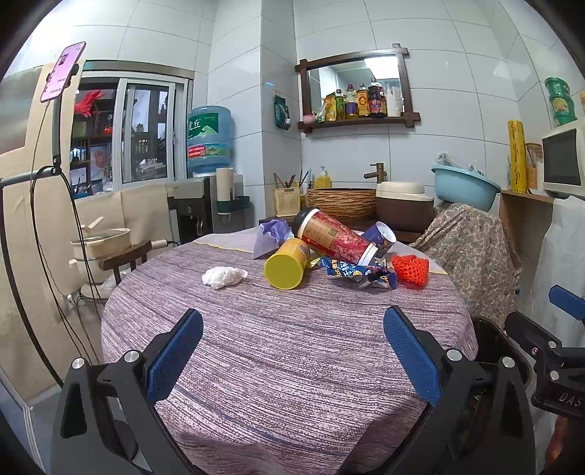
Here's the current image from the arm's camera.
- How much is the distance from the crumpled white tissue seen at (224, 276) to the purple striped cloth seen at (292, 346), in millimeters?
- Around 207 mm
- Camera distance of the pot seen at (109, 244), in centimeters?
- Around 62.0 cm
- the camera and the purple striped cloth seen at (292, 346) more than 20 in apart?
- No
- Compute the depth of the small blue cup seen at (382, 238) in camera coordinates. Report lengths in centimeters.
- Around 46.1 cm
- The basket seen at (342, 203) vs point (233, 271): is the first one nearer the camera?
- No
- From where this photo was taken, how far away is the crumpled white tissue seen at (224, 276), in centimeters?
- Around 40.4 cm
